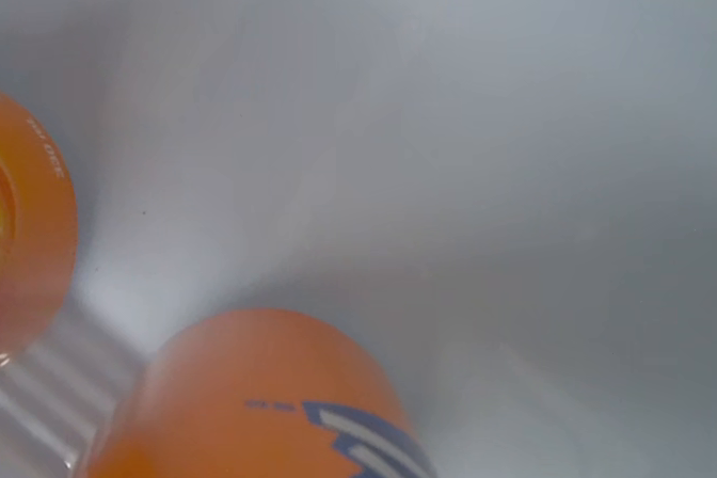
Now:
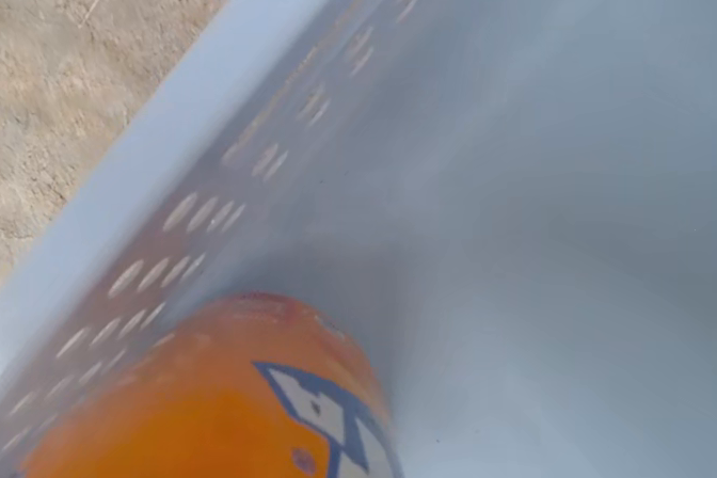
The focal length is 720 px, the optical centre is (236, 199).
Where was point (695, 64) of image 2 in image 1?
out of view
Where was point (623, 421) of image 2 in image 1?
[324, 146]
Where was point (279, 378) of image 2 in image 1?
moved
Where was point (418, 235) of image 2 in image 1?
out of view
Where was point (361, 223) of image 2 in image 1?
out of view
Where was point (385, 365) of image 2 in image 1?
[76, 135]
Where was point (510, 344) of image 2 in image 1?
[198, 85]
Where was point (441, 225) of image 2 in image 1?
out of view
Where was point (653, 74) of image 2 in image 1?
out of view
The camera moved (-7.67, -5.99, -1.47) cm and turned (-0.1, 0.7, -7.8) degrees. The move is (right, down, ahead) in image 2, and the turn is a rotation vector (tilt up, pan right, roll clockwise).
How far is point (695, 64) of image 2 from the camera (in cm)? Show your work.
Same point in image 1: out of view, so can't triangulate
Depth by eye: about 17.4 cm
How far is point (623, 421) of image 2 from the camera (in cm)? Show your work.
Same point in image 1: (324, 146)
Lens distortion: small, but non-square pixels can throw off triangulation
Depth by eye: about 17.8 cm
